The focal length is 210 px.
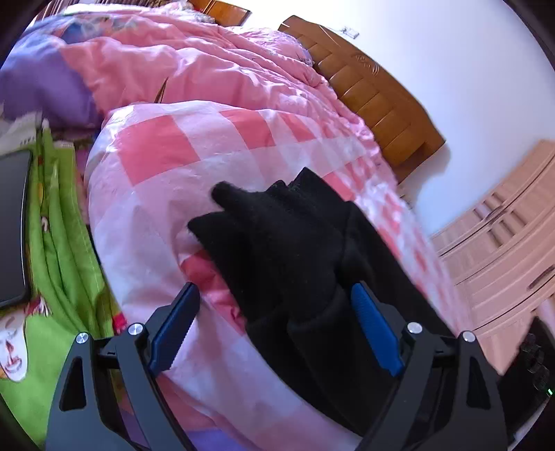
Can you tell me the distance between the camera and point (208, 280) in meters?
0.116

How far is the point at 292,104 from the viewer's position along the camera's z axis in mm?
457

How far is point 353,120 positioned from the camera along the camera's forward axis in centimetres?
120.8

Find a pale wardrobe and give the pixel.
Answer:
[502,243]

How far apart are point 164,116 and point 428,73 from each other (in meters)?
2.016

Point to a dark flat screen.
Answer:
[10, 226]

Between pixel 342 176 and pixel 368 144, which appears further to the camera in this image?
pixel 368 144

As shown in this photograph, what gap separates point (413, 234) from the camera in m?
0.431

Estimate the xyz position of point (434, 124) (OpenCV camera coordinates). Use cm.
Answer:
(128.9, -86.0, 126.2)

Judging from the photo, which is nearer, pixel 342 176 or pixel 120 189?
pixel 120 189

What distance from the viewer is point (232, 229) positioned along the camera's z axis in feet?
0.404

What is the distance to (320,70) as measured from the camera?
1.385m

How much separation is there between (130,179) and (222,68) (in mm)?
341

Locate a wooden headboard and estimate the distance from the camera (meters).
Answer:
(375, 101), 1.326 meters

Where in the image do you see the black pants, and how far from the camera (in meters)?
(287, 250), 0.115 meters

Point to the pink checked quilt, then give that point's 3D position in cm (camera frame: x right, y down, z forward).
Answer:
[180,156], at (-7.1, -5.3, 14.0)

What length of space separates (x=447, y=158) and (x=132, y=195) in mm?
2018

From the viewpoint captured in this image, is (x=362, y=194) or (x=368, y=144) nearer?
(x=362, y=194)

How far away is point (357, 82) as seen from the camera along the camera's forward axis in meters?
1.325

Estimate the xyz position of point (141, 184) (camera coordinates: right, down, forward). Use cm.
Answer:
(-8.7, -2.9, 11.6)

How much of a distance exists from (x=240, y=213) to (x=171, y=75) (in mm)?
298

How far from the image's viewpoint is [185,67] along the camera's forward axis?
0.254 metres
